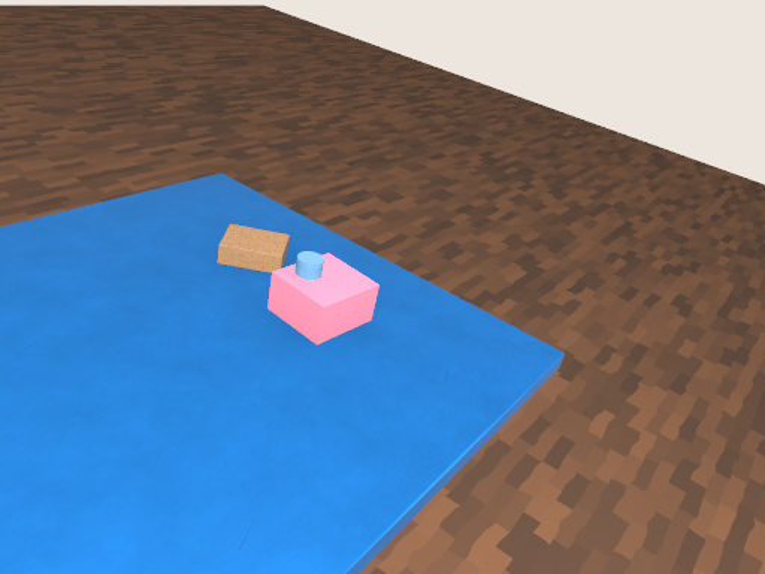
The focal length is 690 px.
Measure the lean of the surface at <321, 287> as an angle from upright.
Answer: 90°
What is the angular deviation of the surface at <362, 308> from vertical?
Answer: 0°
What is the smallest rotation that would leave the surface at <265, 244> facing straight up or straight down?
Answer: 1°
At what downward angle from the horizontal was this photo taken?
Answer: 30°
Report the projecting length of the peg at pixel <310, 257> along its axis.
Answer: 2.4 centimetres
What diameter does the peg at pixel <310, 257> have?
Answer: 3.6 centimetres
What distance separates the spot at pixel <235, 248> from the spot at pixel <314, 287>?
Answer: 17.5 centimetres
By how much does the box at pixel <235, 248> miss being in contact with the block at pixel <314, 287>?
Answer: 5.9 centimetres
